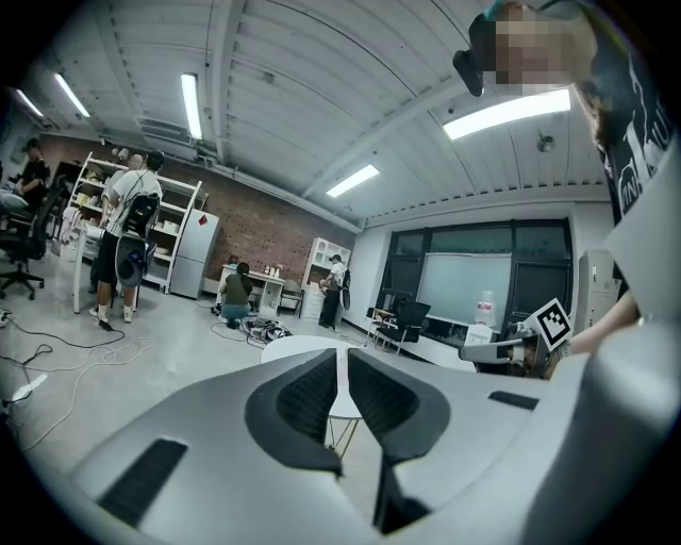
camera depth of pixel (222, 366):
1.08 m.
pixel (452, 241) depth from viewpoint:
2.76 m.
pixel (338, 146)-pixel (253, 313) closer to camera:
Pixel (338, 146).
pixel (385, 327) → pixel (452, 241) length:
2.11 m.
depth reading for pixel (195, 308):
1.93 m.
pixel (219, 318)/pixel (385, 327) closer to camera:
Pixel (219, 318).
